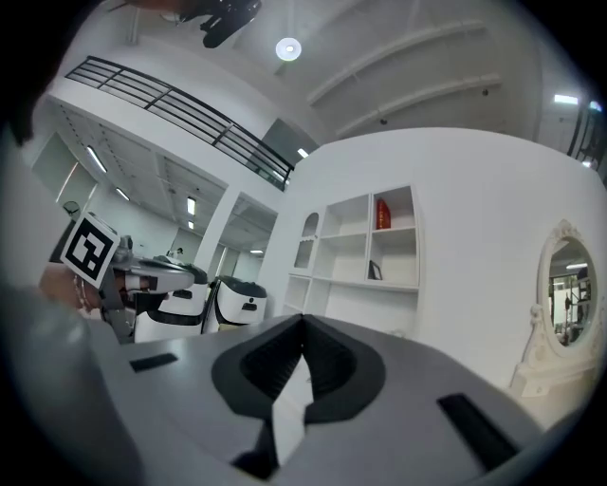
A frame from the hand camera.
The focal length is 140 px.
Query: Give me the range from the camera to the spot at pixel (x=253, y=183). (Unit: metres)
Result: 2.325 metres.
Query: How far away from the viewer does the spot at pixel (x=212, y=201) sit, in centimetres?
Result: The depth is 312.7 centimetres.
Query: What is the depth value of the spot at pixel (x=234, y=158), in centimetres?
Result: It's 212.7 centimetres away.
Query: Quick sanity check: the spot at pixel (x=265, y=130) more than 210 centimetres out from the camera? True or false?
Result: True
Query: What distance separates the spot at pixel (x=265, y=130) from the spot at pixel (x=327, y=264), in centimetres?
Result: Roughly 360.6 centimetres.
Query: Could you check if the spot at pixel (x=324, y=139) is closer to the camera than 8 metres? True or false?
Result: True
